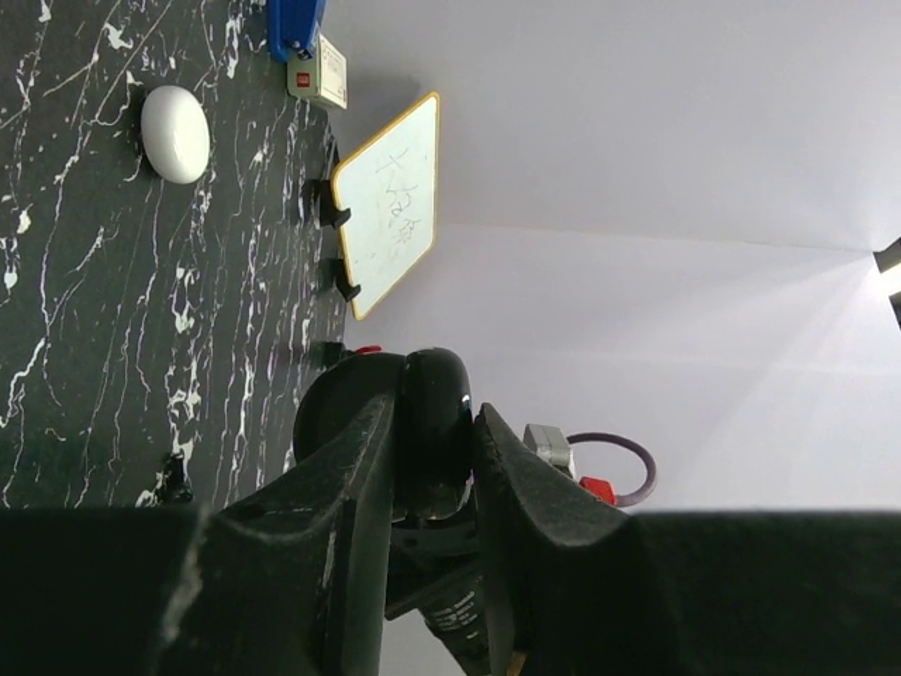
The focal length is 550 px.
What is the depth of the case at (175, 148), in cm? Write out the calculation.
True size ≈ 4.9 cm
Edges: (175, 86), (175, 183)
Apparent size = 183 − 86 = 97 px
Distance = focal length × true size / apparent size = 550 × 4.9 / 97 = 27.8 cm
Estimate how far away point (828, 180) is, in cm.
84.5
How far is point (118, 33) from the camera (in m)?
0.257
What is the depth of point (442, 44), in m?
0.652
